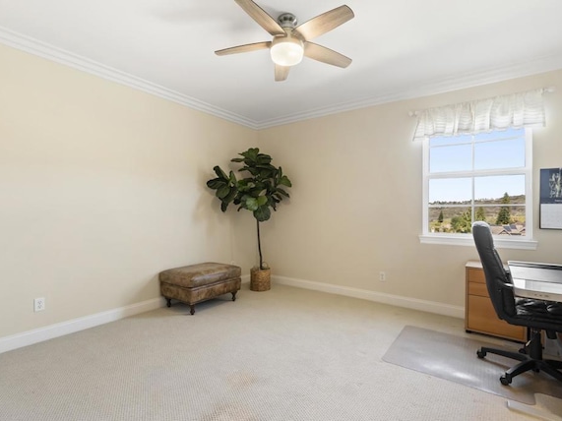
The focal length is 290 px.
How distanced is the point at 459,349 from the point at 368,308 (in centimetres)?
118

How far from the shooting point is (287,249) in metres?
4.73

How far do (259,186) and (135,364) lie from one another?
265 cm

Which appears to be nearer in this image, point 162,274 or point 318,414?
point 318,414

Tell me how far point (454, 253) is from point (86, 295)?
4.01 metres

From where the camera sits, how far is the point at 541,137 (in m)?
2.80

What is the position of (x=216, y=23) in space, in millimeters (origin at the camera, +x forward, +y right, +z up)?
(2360, -521, 1515)

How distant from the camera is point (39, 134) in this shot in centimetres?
277

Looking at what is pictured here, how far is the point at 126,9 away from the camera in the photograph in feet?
7.28

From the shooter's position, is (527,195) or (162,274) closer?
(527,195)

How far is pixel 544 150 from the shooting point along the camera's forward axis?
278 cm

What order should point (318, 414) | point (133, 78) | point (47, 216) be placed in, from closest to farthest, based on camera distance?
point (318, 414) < point (47, 216) < point (133, 78)

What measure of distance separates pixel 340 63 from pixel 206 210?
271 cm

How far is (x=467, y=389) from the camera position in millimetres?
1935

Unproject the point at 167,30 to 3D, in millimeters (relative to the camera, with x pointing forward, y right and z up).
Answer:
(2461, -945, 1514)

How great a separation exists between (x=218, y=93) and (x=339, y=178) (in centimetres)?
200

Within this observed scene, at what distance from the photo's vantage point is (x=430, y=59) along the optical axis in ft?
9.26

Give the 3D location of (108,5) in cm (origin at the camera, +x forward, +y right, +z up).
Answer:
(218, -127, 152)

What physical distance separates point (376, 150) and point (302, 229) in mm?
1621

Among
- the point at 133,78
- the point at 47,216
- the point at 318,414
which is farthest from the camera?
the point at 133,78

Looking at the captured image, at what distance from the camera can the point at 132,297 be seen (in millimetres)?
3431

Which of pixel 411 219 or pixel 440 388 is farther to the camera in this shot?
pixel 411 219

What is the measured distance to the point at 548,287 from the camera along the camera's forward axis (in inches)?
65.7
